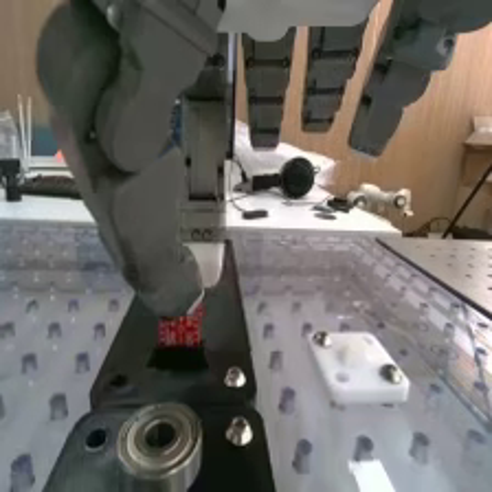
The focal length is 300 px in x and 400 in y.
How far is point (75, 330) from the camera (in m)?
0.173
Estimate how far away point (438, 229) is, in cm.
293.5
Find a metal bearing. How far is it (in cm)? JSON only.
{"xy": [159, 442], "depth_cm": 9.1}
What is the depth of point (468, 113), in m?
2.743
